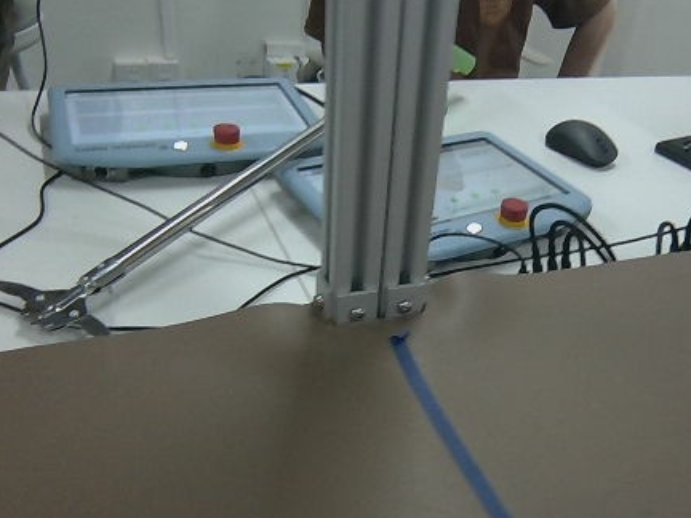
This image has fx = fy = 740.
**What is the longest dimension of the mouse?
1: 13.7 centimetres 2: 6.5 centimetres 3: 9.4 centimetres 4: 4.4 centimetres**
3

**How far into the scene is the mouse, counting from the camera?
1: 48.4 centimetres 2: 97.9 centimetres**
2

